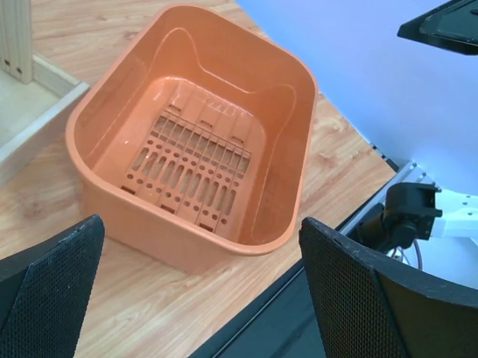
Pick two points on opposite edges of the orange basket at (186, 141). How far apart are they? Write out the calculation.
Real size ~ 27.3 cm
Edges: (91, 89), (300, 193)
Size in the image = sqrt((300 - 91)**2 + (193 - 89)**2) = 233 px
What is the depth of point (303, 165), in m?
0.440
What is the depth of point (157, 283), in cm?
46.8
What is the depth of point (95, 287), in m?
0.438
